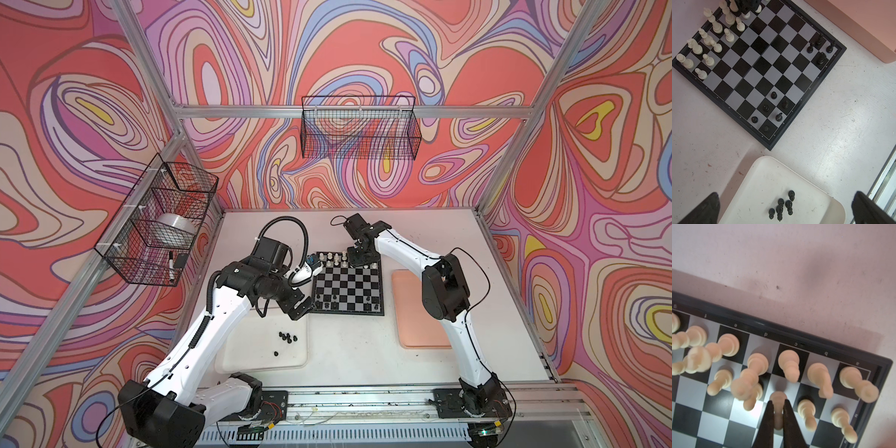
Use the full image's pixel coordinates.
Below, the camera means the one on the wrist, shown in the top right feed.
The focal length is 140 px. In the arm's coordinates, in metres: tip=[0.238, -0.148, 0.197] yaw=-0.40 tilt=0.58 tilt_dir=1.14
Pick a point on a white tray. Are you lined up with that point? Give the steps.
White tray: at (838, 213)
Spot straight below the gripper: (781, 160)
Gap right in the image: about 0.105 m
Gap up in the image: about -0.088 m
Image right, in the arm's axes = (cos(yaw), sin(yaw)) = (cos(-0.40), sin(-0.40)) = (0.921, -0.389)
Image up, in the arm's axes = (-sin(yaw), cos(yaw)) = (0.389, 0.921)
Move = gap right * image right + gap up * image up = 0.105 * (0.921, -0.389) + (-0.088) * (0.389, 0.921) = (0.062, -0.122) m
Goal = tip + move = (0.238, -0.148) + (0.062, -0.122) = (0.300, -0.270) m
Length of the move = sqrt(0.062^2 + (-0.122)^2) = 0.137 m
Lined up (within 0.02 m)? 0.137 >= 0.02, so no
